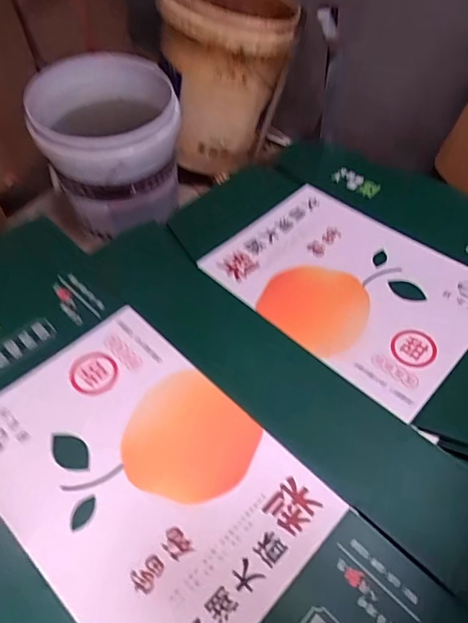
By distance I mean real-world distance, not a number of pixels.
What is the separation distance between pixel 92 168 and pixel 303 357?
57.3 centimetres

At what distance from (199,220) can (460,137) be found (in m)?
0.61

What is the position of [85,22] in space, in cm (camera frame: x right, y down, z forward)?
(-33.0, -64.2, 105.8)

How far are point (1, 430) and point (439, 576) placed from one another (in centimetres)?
54.7

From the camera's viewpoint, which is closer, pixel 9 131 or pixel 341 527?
pixel 341 527

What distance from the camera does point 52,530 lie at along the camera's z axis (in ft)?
1.72

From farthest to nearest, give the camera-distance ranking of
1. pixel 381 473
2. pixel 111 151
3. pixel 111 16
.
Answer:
pixel 111 16
pixel 111 151
pixel 381 473

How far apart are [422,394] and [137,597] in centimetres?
43.1

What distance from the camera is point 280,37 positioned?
1026 millimetres

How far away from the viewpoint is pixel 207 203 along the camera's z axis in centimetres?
105.7

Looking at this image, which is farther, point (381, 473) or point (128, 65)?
point (128, 65)

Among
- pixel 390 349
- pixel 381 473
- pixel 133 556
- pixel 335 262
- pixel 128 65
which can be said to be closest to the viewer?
pixel 133 556

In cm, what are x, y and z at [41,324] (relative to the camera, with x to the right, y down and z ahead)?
(-28.3, 2.0, 69.0)

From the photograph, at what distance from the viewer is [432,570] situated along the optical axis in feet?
1.64

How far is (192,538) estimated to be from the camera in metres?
0.53

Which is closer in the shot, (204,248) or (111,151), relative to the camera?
(111,151)

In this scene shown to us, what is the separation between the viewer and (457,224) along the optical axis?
801mm

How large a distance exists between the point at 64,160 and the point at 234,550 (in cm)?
78.4

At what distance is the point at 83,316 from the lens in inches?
28.15

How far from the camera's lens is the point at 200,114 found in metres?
1.15

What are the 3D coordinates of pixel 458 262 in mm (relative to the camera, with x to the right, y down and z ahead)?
(373, -81, 759)

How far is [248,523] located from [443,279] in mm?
485

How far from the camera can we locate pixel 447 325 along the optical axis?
69.1cm
